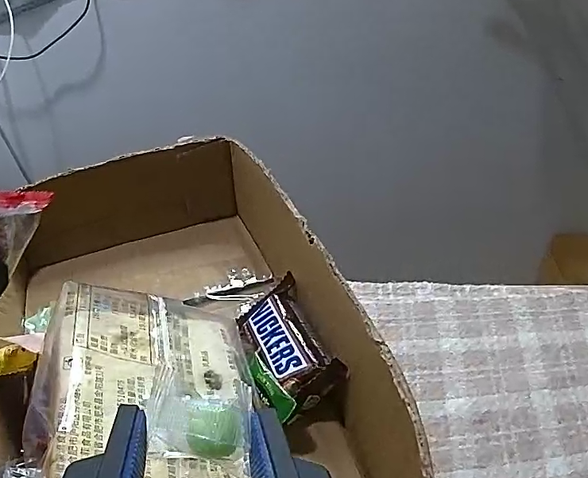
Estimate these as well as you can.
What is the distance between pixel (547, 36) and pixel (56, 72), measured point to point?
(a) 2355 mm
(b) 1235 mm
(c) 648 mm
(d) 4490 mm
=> (c) 648 mm
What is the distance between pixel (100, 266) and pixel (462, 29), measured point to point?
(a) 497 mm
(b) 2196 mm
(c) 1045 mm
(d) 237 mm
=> (a) 497 mm
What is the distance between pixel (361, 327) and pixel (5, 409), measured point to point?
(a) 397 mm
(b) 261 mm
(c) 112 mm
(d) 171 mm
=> (d) 171 mm
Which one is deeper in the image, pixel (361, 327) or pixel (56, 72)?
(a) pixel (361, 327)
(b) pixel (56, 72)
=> (b) pixel (56, 72)
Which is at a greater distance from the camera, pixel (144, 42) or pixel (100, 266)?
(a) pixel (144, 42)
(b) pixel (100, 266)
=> (a) pixel (144, 42)
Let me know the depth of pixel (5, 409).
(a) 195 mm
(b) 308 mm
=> (a) 195 mm
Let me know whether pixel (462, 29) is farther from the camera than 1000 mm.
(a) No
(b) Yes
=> (a) No
